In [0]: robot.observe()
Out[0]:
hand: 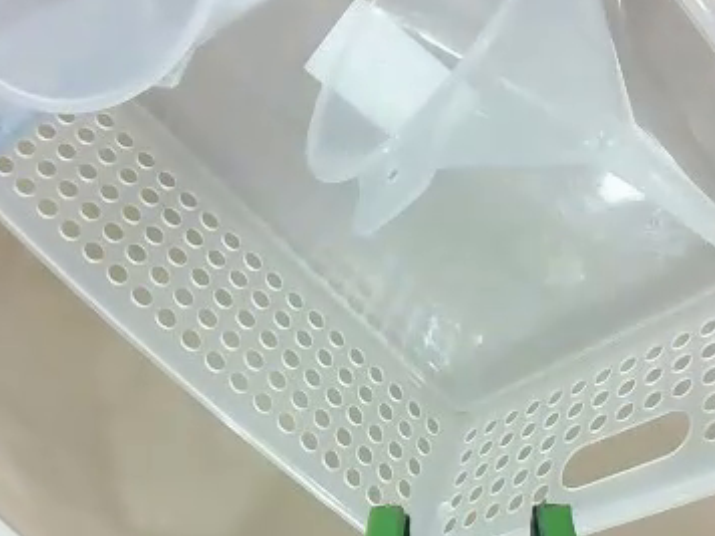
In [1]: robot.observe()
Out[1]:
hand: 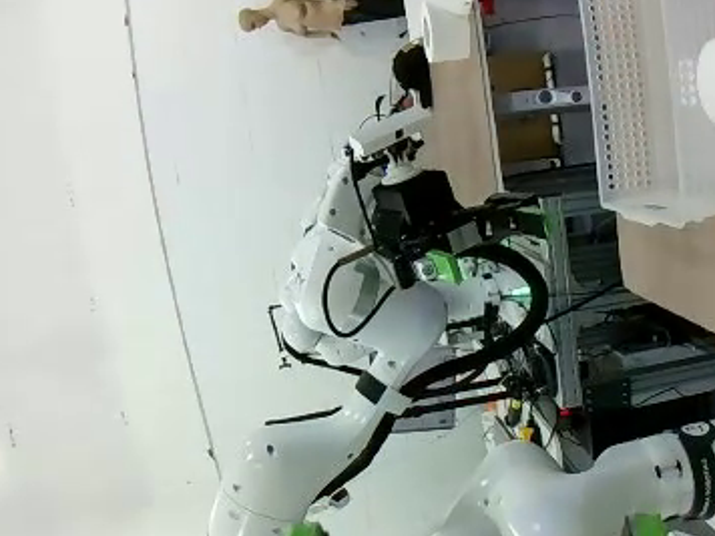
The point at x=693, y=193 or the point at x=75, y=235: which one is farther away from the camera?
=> point at x=75, y=235
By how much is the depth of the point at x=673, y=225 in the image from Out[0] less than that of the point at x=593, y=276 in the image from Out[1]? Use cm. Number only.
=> 222.5
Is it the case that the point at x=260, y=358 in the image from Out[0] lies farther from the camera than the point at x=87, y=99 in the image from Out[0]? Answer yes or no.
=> Yes.
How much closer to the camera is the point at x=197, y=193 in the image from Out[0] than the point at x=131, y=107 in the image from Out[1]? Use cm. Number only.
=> 422.9
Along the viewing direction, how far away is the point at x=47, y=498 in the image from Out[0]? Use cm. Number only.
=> 56.5
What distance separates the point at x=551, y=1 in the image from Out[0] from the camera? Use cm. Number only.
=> 21.3
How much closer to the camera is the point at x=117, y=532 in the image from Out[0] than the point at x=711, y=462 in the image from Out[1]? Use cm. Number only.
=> 23.5
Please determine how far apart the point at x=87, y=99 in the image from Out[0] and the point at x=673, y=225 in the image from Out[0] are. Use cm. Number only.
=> 19.4
